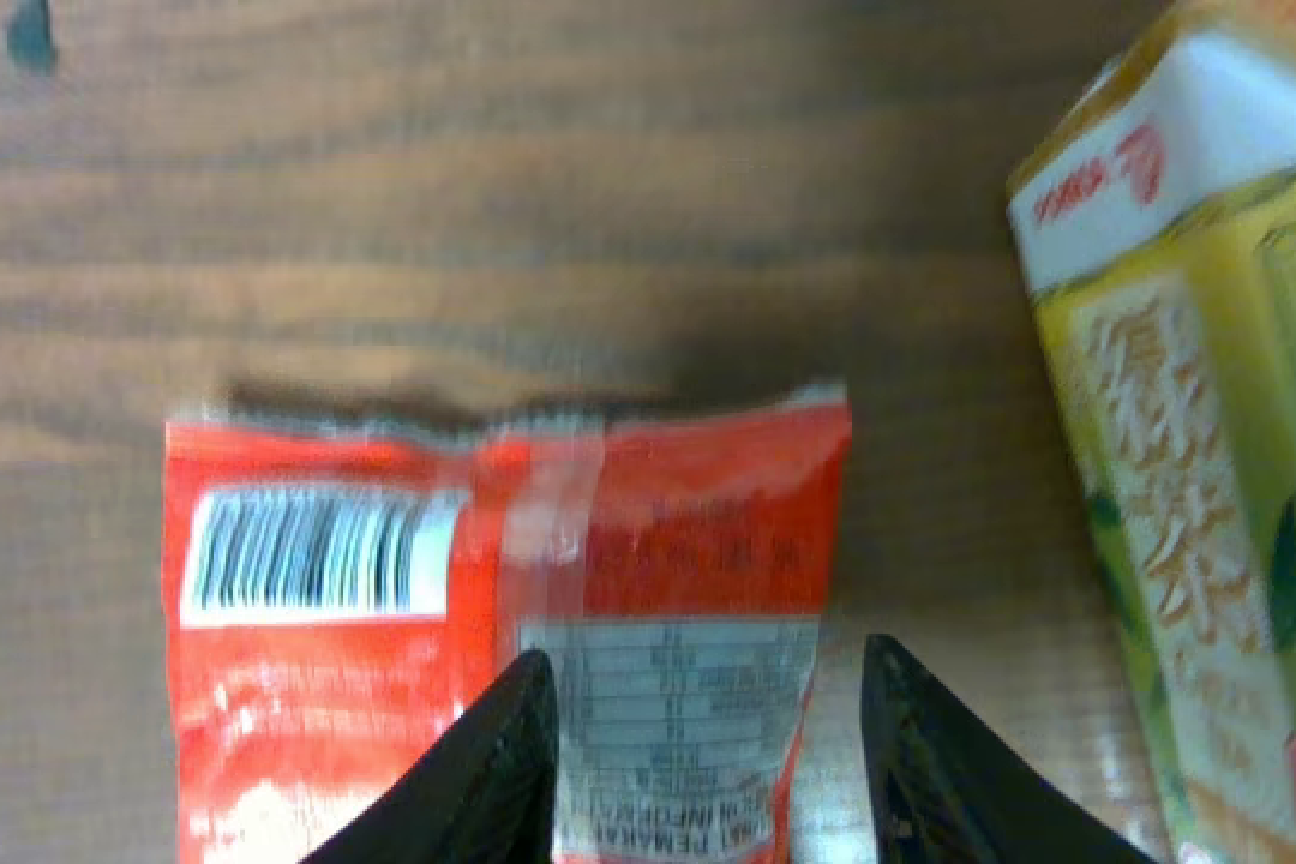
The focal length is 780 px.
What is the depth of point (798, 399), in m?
0.137
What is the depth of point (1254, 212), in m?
0.080
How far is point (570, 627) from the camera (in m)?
0.120
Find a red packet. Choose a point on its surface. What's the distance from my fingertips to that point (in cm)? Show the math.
Where the fingertips would meet: pixel (689, 715), depth ≈ 9.5 cm
Red packet: pixel (392, 553), depth ≈ 12.0 cm
Forward = object depth - fingertip depth = 12.0 - 9.5 = 2.5 cm
Right of the fingertips ≈ -4.6 cm
Down from the fingertips ≈ -1.6 cm
Straight-line distance = √(forward² + right² + down²) = √(2.5² + (-4.6)² + (-1.6)²) = 5.5 cm
